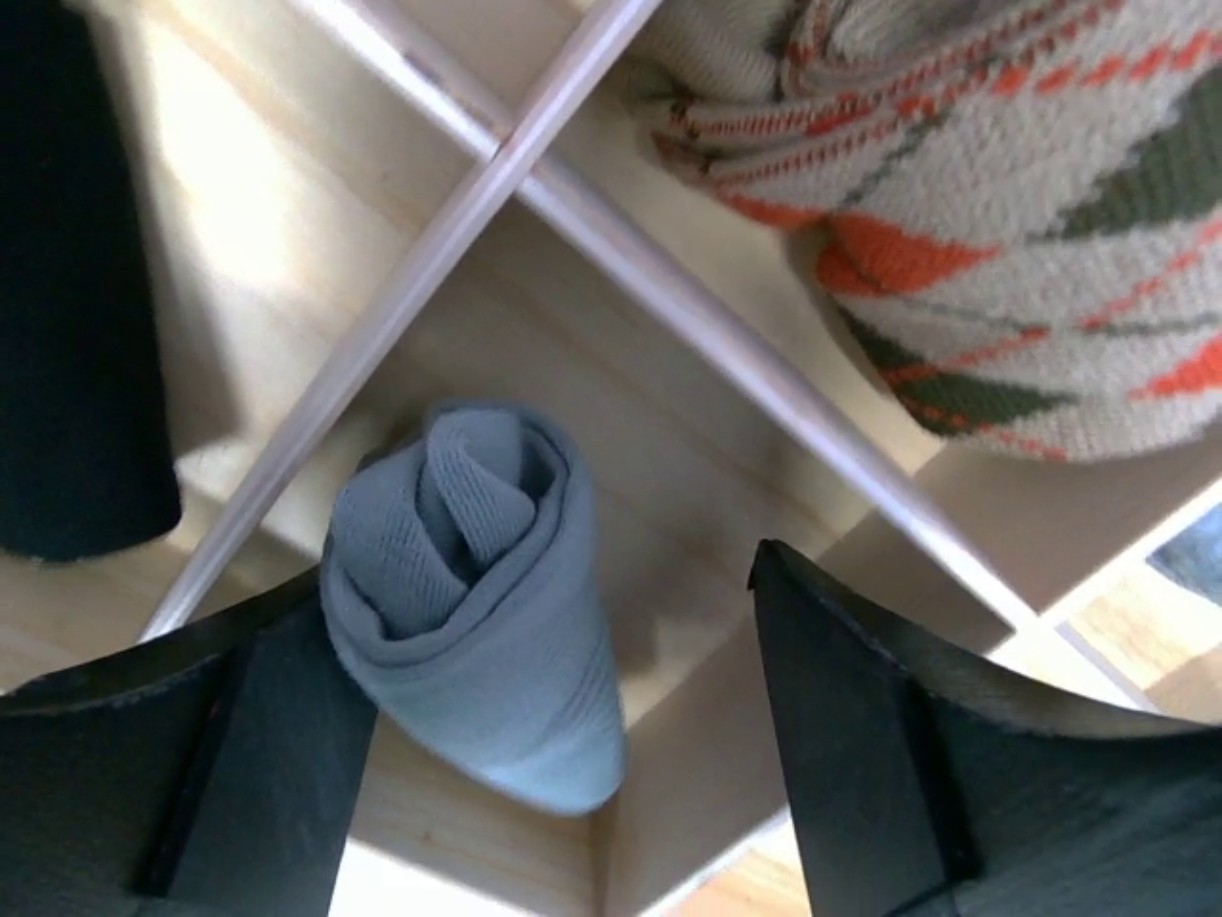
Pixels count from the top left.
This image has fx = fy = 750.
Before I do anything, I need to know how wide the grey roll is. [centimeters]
3.8

